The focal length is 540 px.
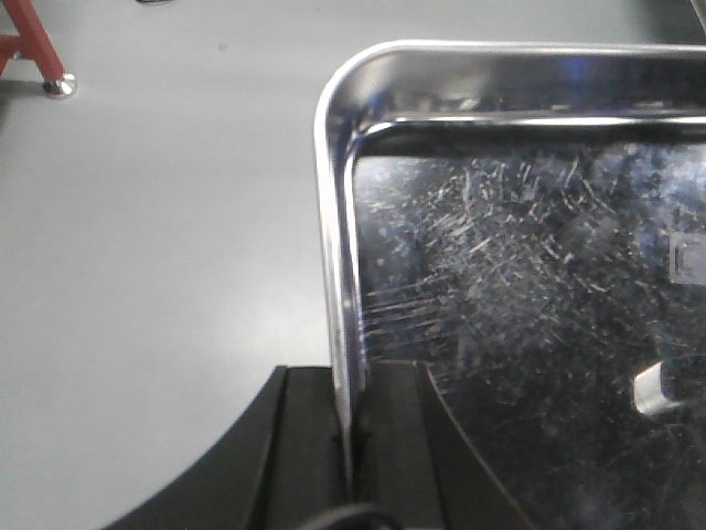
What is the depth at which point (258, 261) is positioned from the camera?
4.245 feet

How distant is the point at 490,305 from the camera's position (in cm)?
20.5

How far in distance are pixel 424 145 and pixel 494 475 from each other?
0.12 m

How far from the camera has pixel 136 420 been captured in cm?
112.6

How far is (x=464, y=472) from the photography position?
87 mm

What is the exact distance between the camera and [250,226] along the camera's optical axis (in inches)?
51.99

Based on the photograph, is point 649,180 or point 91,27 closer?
point 649,180

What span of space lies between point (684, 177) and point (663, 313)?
0.194 feet

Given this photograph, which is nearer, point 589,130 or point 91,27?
point 589,130

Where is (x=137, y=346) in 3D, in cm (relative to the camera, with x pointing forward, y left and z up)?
(118.8, 43.7, -23.0)

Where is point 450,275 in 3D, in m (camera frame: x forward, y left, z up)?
(0.208, -0.043, -0.014)

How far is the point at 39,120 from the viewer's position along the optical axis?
1387 millimetres

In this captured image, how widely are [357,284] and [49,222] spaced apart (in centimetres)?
128.1

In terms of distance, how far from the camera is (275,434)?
9.9cm

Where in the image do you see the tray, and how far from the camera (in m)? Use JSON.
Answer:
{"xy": [530, 287], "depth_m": 0.207}

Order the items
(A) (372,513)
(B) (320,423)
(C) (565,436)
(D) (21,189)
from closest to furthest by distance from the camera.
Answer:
(A) (372,513) < (B) (320,423) < (C) (565,436) < (D) (21,189)

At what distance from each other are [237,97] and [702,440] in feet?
4.62

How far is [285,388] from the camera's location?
11.4 cm

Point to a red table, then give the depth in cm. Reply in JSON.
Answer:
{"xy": [55, 83], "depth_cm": 138.8}
